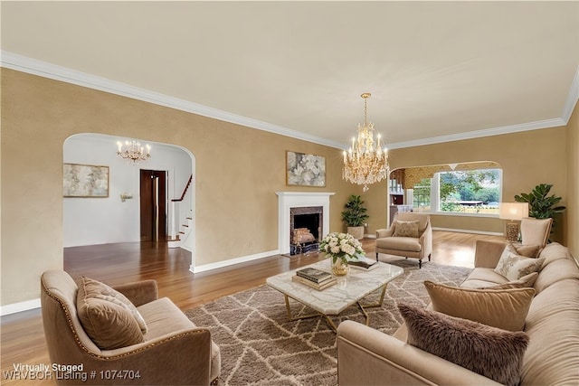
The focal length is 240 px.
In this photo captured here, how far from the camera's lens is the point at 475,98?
12.0 feet

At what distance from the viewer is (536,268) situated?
6.79 feet

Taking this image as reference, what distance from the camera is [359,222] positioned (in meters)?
7.02

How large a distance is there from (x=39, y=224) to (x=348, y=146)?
6.53 meters

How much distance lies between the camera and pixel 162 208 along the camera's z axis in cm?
726

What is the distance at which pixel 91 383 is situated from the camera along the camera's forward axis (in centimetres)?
108

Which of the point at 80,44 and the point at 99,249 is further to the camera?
the point at 99,249

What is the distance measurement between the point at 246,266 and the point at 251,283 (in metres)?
0.90

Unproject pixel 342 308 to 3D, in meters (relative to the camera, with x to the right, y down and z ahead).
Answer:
(0.43, 0.94, 1.97)

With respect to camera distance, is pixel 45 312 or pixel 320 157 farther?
pixel 320 157

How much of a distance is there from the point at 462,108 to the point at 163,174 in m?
7.42

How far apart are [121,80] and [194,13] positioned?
5.95 ft

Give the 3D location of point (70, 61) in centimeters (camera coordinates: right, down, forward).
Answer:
(-242, -146, 268)

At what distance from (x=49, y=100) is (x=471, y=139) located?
757 centimetres

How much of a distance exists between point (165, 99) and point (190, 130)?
1.84 ft

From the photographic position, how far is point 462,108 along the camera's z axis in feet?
13.4

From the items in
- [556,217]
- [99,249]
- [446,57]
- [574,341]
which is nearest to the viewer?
[574,341]

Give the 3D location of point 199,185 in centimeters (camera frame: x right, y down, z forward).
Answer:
(-152, -12, 410)

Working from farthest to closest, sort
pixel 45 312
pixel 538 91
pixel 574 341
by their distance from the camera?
pixel 538 91 → pixel 45 312 → pixel 574 341

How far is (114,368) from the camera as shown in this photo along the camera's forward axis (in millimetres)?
1095

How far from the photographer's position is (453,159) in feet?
19.3

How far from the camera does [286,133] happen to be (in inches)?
217

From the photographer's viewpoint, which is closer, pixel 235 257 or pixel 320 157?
pixel 235 257
